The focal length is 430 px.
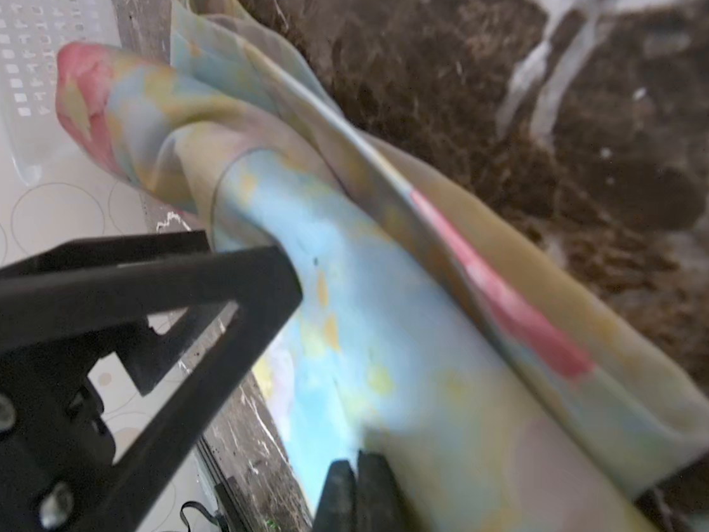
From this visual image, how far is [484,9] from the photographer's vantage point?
0.087m

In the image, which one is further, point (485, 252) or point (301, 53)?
point (301, 53)

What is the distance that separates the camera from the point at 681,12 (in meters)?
0.061

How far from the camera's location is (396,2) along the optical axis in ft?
0.348

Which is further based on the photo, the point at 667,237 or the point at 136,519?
the point at 136,519

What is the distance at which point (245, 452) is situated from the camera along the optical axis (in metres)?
0.400

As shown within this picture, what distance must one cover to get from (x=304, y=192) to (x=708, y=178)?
7.9cm

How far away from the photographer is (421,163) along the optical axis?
0.109 m

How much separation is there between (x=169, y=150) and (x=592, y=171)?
0.112m

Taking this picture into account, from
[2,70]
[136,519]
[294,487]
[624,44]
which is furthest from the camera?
[2,70]

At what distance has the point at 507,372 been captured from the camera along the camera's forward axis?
0.089m

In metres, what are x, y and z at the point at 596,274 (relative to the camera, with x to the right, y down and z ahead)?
(0.047, 0.001, 0.083)

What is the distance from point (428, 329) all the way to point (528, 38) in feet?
0.189

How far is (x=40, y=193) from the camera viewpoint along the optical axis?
56.0 cm

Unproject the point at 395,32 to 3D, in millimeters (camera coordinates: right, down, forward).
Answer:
(11, -57, 109)

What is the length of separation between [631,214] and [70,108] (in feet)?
0.565

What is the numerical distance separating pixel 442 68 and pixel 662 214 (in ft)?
0.181

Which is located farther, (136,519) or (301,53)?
(301,53)

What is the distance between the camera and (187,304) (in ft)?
0.329

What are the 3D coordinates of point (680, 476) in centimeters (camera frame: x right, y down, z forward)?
(6.0, 3.6, 8.1)

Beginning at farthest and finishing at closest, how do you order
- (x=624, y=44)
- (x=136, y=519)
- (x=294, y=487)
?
1. (x=294, y=487)
2. (x=136, y=519)
3. (x=624, y=44)

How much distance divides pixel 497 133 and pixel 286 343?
0.078 m

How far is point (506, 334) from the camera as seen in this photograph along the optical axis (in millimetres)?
92
